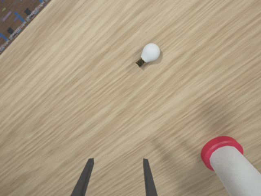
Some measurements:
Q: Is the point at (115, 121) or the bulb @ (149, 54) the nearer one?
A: The bulb @ (149, 54)
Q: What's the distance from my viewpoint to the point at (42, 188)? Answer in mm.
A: 398 millimeters
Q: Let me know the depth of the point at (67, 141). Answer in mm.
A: 347 millimeters
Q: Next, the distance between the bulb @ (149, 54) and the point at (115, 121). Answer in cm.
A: 15.4 centimeters
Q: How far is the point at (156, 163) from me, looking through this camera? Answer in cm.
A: 38.3 centimeters
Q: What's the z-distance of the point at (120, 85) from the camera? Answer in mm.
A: 303 millimeters
